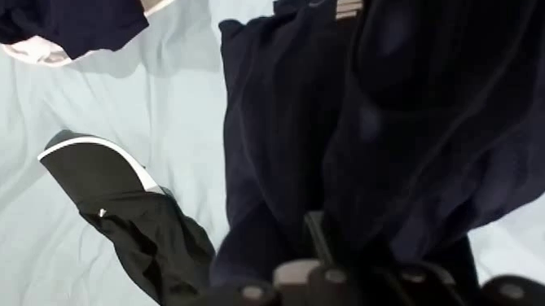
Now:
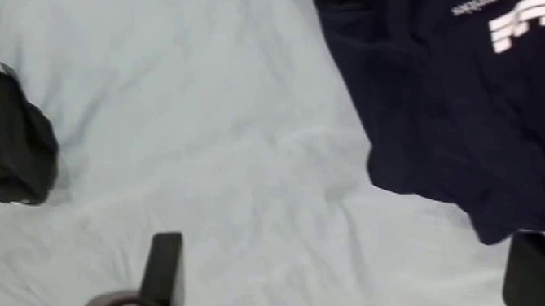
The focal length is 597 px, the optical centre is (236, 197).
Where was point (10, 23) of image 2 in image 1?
[160, 150]
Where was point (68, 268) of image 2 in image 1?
out of view
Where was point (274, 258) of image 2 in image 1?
out of view
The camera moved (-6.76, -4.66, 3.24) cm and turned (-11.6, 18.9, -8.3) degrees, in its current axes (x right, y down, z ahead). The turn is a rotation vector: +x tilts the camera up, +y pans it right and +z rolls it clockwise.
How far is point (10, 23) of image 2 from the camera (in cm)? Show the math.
In image 1: (160, 150)
Lens distortion: small
Without the rotation = (160, 150) rotated by (11.6, -18.9, 8.3) degrees = (-46, -16)
Disparity in x = -46 − 10 = -56 px
Pixels from centre = -46 − 236 = -282 px
Depth = (focal length × move right − pixels from centre × move ahead) ÷ disparity = (597 × (-6.76) − (-282) × 3.24) ÷ (-56) = (-4035.72 − (-913.68)) ÷ (-56) = -3122.04 ÷ (-56) = 55.8 cm
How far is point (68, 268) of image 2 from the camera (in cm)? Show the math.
In image 1: out of view, so can't triangulate
Depth ≈ 83.1 cm
